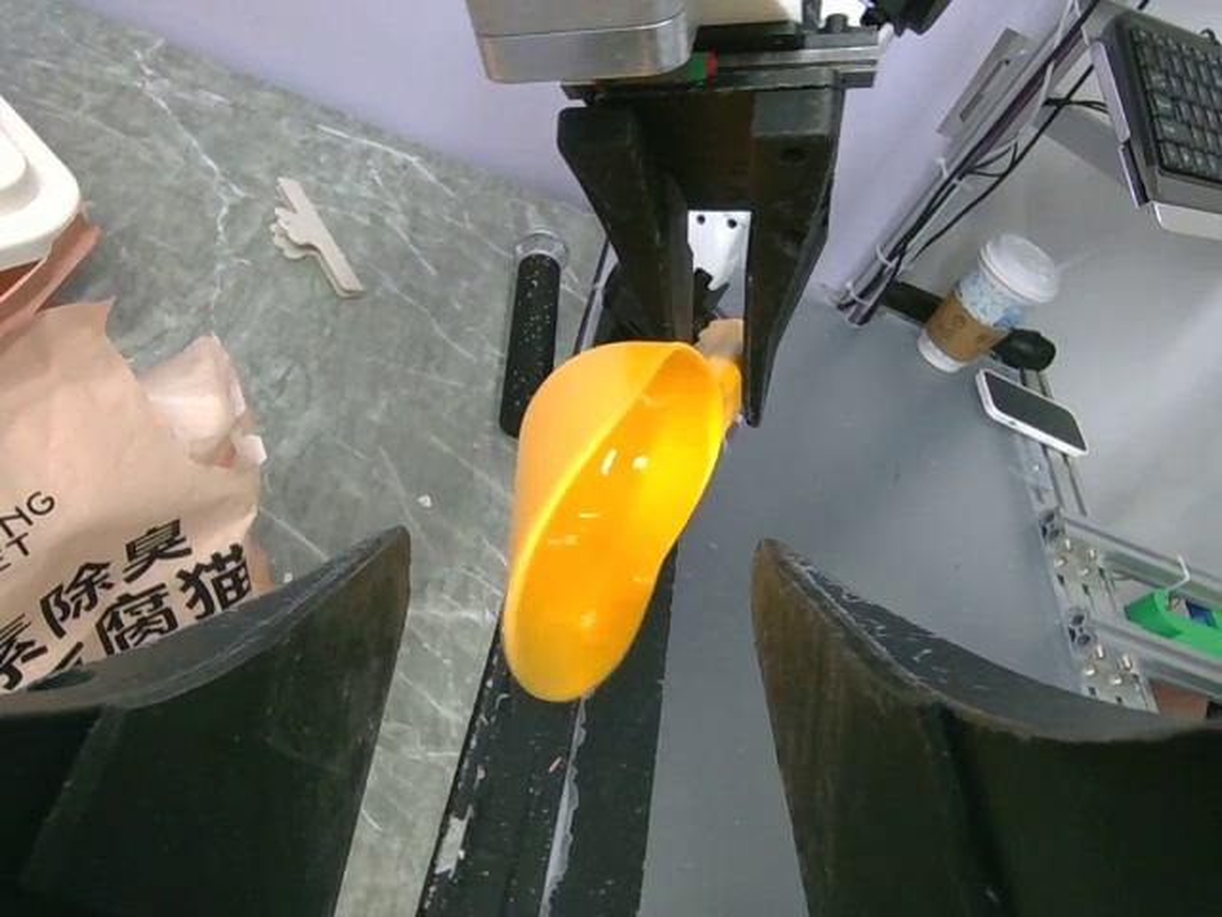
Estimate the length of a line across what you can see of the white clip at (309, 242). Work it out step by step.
Real size ~ 4.3 cm
Edge pixels: (287, 256), (328, 231)
Size in the image = sqrt((328 - 287)**2 + (256 - 231)**2) = 48 px
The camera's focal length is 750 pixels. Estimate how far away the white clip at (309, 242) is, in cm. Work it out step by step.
Depth = focal length * real size / size in the image = 750 * 4.3 / 48 = 67.2 cm
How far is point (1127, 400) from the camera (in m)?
0.978
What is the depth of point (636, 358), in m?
0.180
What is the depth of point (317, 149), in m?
0.721
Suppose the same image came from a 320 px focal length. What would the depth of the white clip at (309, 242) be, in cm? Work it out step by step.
Depth = focal length * real size / size in the image = 320 * 4.3 / 48 = 28.7 cm
